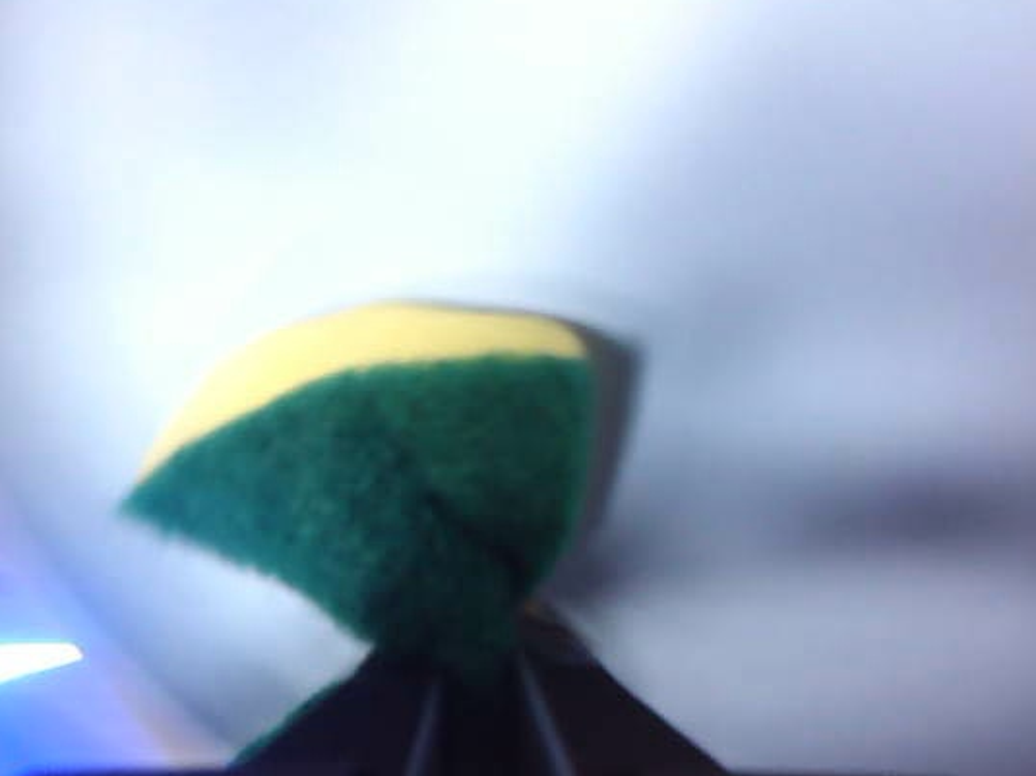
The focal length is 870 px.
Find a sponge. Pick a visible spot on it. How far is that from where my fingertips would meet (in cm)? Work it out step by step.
Where the fingertips would meet: pixel (477, 603), depth ≈ 13.4 cm
Sponge: pixel (382, 455), depth ≈ 11.9 cm
Forward = object depth - fingertip depth = 11.9 - 13.4 = -1.5 cm
Right of the fingertips ≈ -1.3 cm
Down from the fingertips ≈ -2.3 cm
Straight-line distance = sqrt(forward^2 + right^2 + down^2) = sqrt((-1.5)^2 + (-1.3)^2 + (-2.3)^2) = 3.0 cm
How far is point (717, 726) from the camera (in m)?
0.151
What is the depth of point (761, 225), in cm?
13.0
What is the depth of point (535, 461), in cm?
12.6
